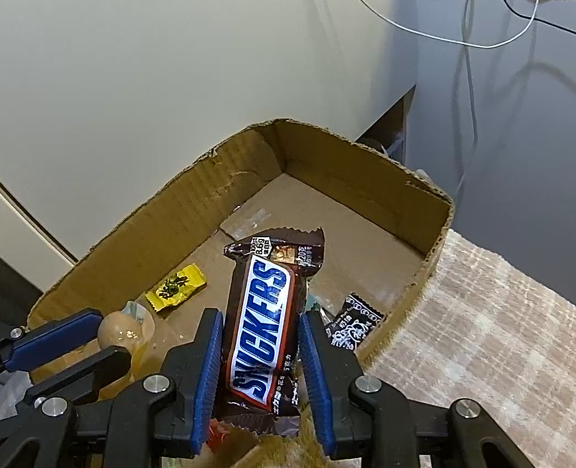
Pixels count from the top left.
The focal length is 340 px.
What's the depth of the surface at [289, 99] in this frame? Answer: 14.3 in
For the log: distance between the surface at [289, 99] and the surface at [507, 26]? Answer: 15.0 in
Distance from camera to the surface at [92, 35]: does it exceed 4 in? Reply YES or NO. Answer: YES
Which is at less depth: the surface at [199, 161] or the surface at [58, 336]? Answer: the surface at [58, 336]
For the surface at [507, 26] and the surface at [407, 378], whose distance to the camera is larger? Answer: the surface at [507, 26]
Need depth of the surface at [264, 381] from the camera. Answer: 4.3 in
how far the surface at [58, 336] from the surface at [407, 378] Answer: 7.6 in
